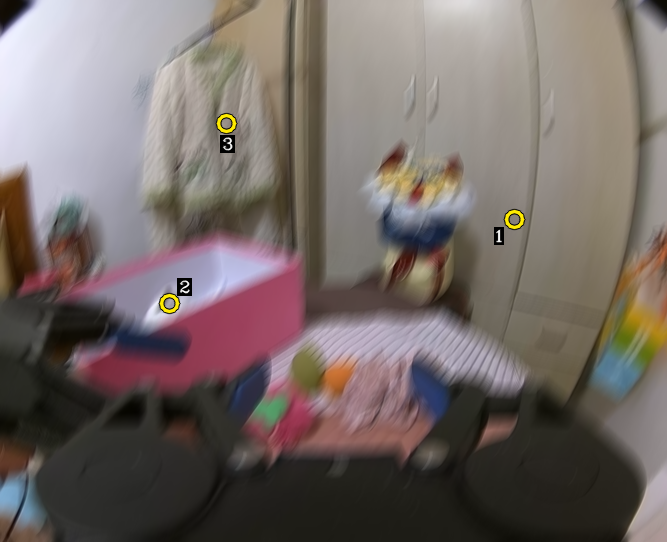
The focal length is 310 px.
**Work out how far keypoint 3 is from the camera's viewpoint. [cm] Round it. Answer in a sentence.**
The z-distance from the camera to keypoint 3 is 100 centimeters.

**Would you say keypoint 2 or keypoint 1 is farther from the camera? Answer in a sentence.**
Between keypoint 2 and keypoint 1, the greater distance from the camera belongs to keypoint 1.

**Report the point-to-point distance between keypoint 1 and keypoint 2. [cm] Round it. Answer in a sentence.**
Keypoint 1 and keypoint 2 sit about 89 centimeters from each other.

